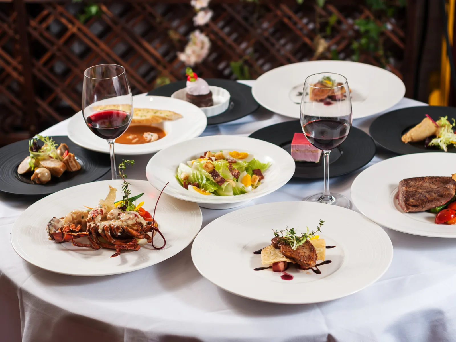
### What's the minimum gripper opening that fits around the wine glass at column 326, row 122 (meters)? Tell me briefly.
roughly 0.08 m

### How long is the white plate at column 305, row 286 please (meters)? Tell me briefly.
0.30 m, roughly.

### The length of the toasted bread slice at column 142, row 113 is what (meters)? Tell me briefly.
It comes to about 0.19 m.

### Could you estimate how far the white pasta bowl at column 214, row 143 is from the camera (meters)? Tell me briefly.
Roughly 1.38 m.

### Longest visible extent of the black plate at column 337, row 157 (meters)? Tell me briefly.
It comes to about 0.24 m.

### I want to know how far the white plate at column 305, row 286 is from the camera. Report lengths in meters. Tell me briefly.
1.02 m.

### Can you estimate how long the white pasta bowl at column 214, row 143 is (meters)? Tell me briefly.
around 0.27 m

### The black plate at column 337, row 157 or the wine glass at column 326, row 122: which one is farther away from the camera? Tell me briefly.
the black plate

